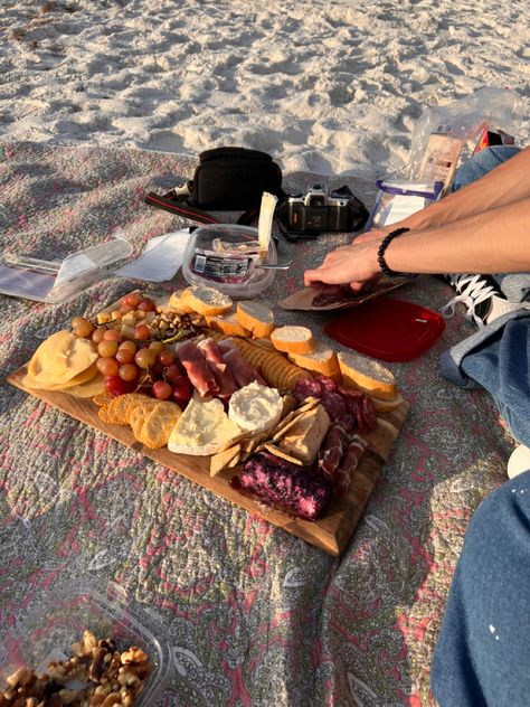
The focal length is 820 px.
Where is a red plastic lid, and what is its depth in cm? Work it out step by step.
Position in the image: (387, 329)
Edge pixels: (324, 329), (443, 329)
Apparent size = 443 - 324 = 119 px
Real size ≈ 16.3 cm
Distance = focal length * real size / apparent size = 820 * 16.3 / 119 = 112.3 cm
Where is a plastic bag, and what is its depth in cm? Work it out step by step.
Position in the image: (458, 131)
Edge pixels: (409, 167), (513, 92)
Apparent size = sqrt((513 - 409)^2 + (167 - 92)^2) = 128 px
Real size ≈ 22.7 cm
Distance = focal length * real size / apparent size = 820 * 22.7 / 128 = 145.4 cm
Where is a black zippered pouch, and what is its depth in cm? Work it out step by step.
Position in the image: (224, 184)
Edge pixels: (151, 205), (278, 167)
Apparent size = sqrt((278 - 151)^2 + (205 - 167)^2) = 133 px
Real size ≈ 22.0 cm
Distance = focal length * real size / apparent size = 820 * 22.0 / 133 = 135.6 cm
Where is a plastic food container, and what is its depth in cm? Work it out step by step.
Position in the image: (228, 260)
Edge pixels: (186, 250), (275, 273)
Apparent size = sqrt((275 - 186)^2 + (273 - 250)^2) = 92 px
Real size ≈ 13.5 cm
Distance = focal length * real size / apparent size = 820 * 13.5 / 92 = 120.3 cm
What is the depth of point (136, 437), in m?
0.927
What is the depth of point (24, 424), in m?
0.981
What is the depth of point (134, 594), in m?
0.838
